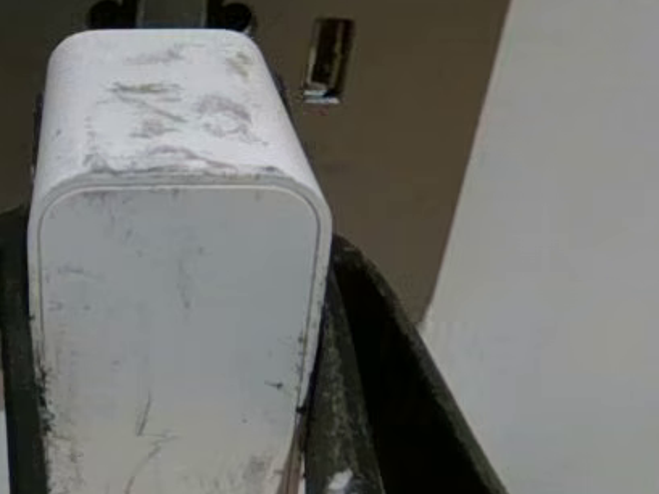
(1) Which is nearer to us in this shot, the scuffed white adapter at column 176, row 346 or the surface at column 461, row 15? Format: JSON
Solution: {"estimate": "scuffed white adapter at column 176, row 346"}
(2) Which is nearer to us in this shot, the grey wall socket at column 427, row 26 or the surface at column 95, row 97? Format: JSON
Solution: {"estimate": "surface at column 95, row 97"}
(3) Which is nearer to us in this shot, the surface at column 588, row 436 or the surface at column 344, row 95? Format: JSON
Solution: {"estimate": "surface at column 344, row 95"}
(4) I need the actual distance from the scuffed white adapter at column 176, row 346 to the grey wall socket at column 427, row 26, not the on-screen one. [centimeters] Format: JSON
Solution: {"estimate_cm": 8.3}
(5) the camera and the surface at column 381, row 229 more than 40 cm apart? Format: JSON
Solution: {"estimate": false}
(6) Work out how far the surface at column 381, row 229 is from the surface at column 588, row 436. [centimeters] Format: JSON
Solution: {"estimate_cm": 7.2}
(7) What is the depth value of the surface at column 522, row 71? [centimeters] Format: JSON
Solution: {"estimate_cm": 18.7}
